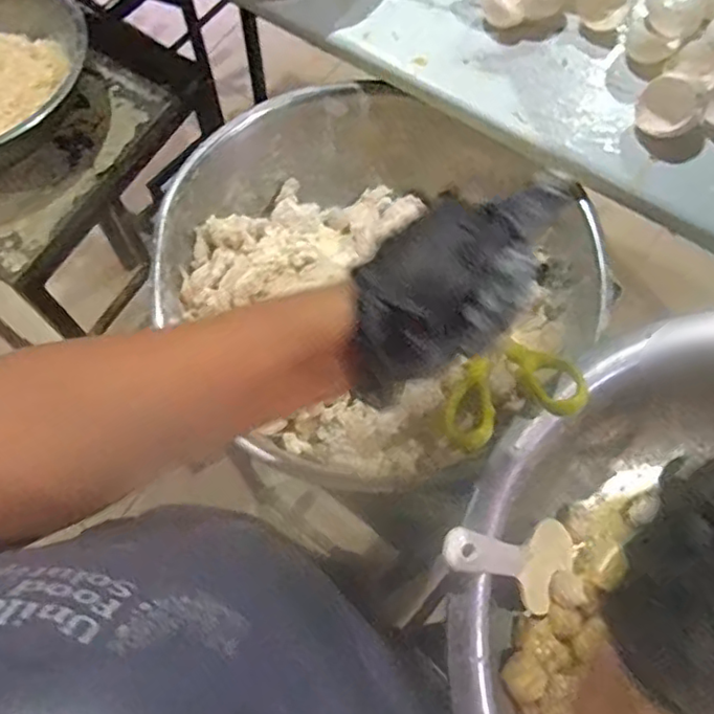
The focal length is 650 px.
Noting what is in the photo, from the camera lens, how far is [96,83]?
2.128ft

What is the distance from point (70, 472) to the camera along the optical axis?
0.287 metres

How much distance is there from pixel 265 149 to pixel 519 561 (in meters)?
0.359

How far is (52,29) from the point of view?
657 millimetres

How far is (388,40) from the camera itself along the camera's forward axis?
1.614 feet

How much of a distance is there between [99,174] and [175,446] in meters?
0.418

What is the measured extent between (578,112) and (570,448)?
0.243 m

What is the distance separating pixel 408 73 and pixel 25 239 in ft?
1.213

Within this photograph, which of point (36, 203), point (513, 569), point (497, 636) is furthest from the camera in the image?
point (36, 203)

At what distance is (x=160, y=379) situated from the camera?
0.961 feet

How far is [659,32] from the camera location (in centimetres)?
48.0

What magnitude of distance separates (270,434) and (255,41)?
40.66 inches

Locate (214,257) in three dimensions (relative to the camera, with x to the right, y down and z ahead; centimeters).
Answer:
(-10.6, -7.4, 47.7)

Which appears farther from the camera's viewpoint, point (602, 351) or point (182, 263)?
point (182, 263)

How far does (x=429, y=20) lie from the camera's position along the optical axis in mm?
498

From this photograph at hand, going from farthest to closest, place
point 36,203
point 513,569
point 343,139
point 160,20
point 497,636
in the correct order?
point 160,20 > point 36,203 > point 343,139 > point 497,636 > point 513,569

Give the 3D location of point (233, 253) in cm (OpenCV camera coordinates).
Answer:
(-9.1, -7.6, 47.8)

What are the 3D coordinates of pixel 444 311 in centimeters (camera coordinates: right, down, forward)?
(4.0, -2.1, 29.6)

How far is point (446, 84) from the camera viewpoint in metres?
0.473

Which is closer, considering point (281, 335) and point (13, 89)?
point (281, 335)

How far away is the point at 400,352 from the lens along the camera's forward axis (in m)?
0.307

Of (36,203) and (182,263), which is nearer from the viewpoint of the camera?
(182,263)

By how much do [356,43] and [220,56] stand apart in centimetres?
143.7
